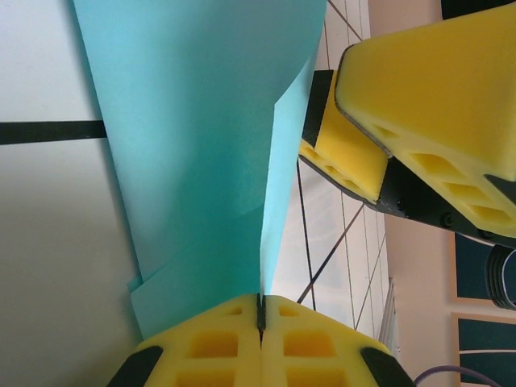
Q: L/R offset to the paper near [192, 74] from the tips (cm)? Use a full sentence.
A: The horizontal offset in the image from the tool tip to the paper near [192, 74] is 1.6 cm left.
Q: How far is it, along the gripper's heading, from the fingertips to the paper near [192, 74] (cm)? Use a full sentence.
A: The approach-axis offset between the TCP and the paper near [192, 74] is 0.6 cm.
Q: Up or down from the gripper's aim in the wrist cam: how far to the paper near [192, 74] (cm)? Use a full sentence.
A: In the tool frame, the up-or-down offset from the tool line to the paper near [192, 74] is 6.5 cm up.
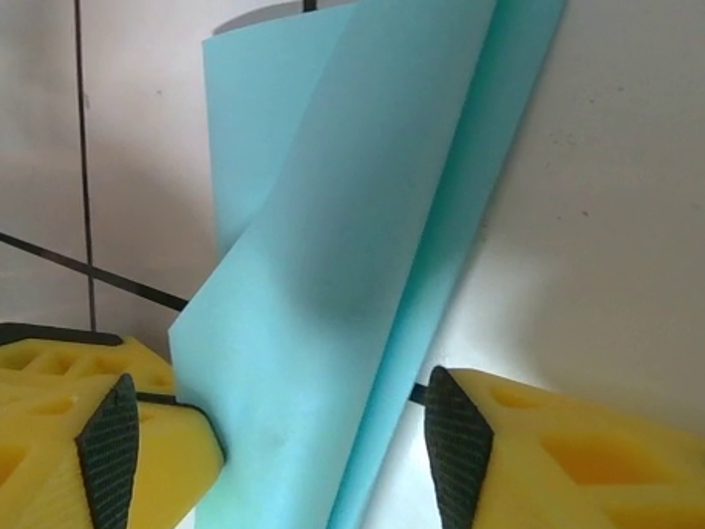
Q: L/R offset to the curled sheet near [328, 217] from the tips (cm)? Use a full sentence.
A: The horizontal offset in the image from the tool tip to the curled sheet is 0.8 cm right.
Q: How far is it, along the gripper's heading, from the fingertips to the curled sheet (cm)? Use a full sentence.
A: The approach-axis offset between the TCP and the curled sheet is 2.3 cm.
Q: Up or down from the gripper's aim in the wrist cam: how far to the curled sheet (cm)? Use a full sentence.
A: In the tool frame, the up-or-down offset from the tool line to the curled sheet is 2.0 cm up.
